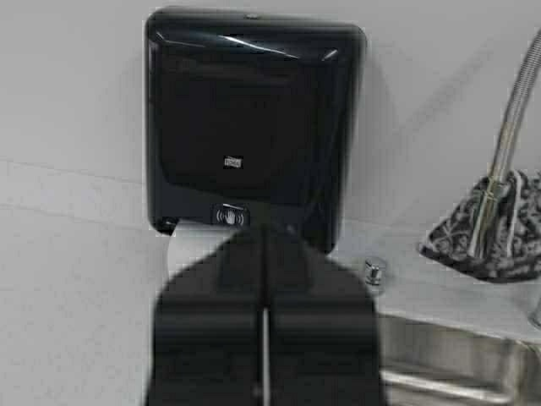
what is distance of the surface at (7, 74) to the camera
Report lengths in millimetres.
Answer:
Depth: 995 mm.
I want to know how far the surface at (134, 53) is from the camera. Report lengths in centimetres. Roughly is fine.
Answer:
Close to 93 cm.
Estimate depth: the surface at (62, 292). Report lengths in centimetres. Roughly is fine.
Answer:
Roughly 87 cm.
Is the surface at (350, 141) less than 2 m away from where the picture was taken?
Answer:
Yes.
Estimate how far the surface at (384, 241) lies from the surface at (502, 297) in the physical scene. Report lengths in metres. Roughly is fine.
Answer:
Approximately 0.22 m.
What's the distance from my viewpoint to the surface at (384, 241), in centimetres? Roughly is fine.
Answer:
I'd say 96 cm.
